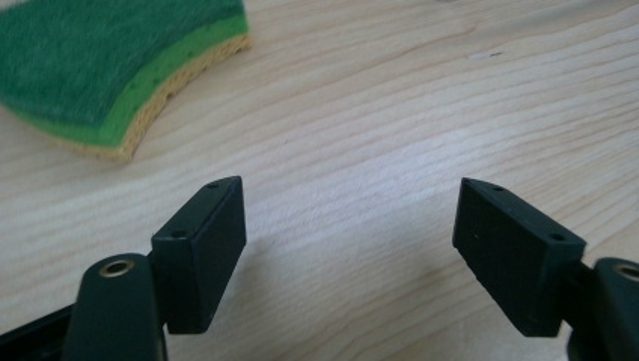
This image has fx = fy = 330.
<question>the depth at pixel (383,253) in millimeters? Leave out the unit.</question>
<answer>114</answer>
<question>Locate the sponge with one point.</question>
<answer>(112,68)</answer>
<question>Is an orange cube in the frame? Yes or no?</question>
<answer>no</answer>
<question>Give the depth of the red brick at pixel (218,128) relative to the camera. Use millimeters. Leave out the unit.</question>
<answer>can't see any red brick</answer>
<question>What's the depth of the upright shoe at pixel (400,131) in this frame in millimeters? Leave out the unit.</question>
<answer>no upright shoe in view</answer>
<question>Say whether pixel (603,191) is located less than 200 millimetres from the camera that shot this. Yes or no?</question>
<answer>yes</answer>
